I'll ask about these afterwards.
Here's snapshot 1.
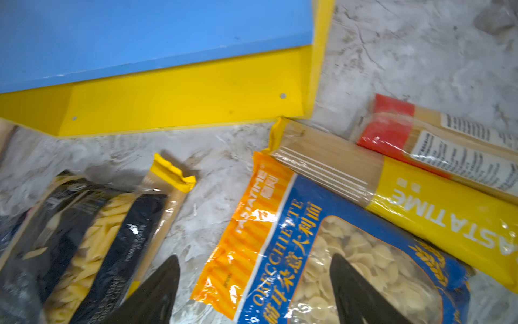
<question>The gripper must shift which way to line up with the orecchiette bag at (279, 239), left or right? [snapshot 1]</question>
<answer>Right.</answer>
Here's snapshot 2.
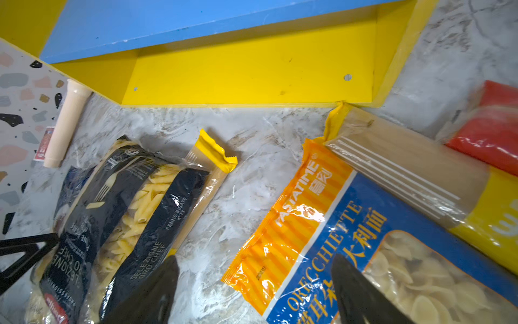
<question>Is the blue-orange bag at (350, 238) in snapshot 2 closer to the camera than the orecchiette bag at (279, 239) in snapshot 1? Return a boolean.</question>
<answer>True</answer>
